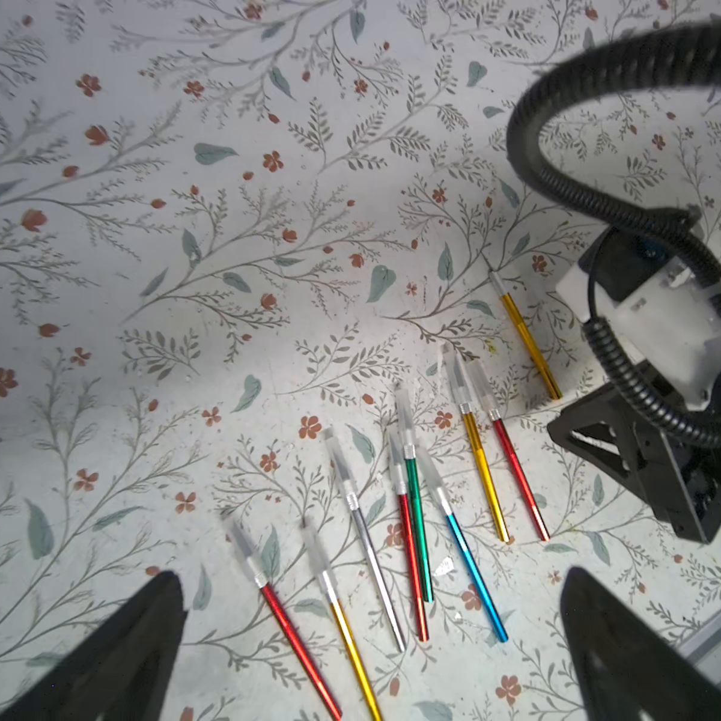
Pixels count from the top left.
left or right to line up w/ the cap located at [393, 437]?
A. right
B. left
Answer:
A
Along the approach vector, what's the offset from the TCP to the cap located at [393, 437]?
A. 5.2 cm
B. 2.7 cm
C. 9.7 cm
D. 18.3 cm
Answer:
D
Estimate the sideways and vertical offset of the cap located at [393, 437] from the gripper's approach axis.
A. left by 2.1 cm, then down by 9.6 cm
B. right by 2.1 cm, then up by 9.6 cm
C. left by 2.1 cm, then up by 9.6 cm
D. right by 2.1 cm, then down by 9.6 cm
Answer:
D
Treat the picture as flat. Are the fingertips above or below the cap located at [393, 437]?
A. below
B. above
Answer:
A
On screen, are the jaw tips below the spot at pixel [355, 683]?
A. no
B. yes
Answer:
A
